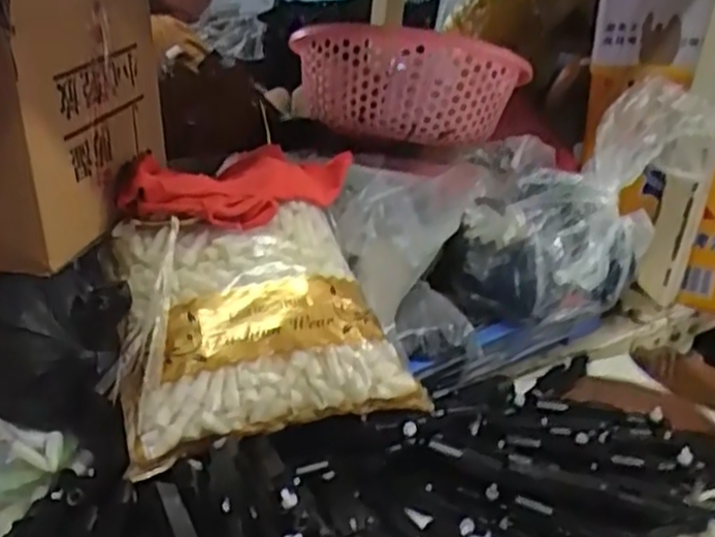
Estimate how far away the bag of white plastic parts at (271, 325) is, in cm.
61.7
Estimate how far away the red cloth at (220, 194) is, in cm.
68.1
